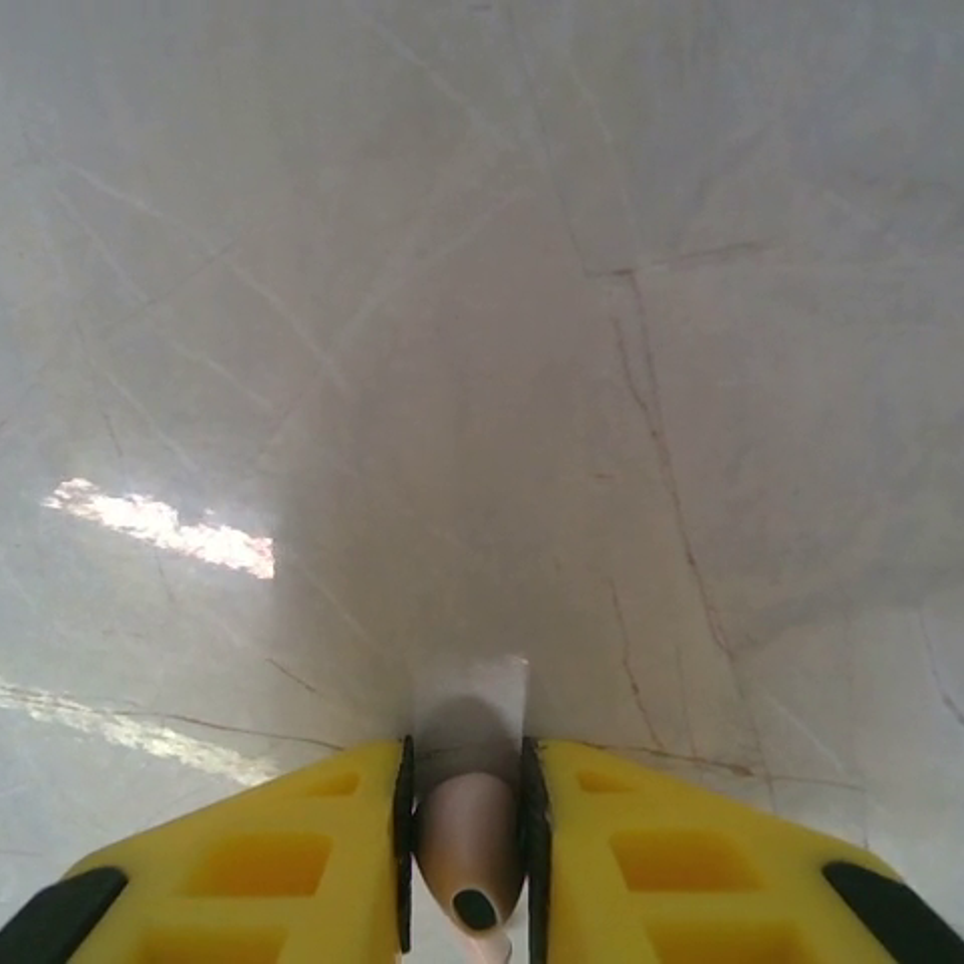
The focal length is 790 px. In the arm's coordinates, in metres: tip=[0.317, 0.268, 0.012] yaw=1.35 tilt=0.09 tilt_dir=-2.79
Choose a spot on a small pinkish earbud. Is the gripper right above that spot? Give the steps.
Small pinkish earbud: pixel (466, 854)
Going straight down, the gripper lands at: (469, 782)
Error right in the image ≈ 0.000 m
Error up in the image ≈ 0.000 m
Image right, in the arm's axes = (cos(yaw), sin(yaw)) = (cos(1.35), sin(1.35)) = (0.219, 0.976)
Image up, in the arm's axes = (-sin(yaw), cos(yaw)) = (-0.976, 0.219)
Move = error right · image right + error up · image up = 0.000 · (0.219, 0.976) + 0.000 · (-0.976, 0.219) = (0.000, 0.000) m
New position = tip + move = (0.317, 0.268) + (0.000, 0.000) = (0.317, 0.268) m
Length of the move = √(0.000² + 0.000²) = 0.000 m
Lined up (within 0.02 m)? 0.000 < 0.02, so yes
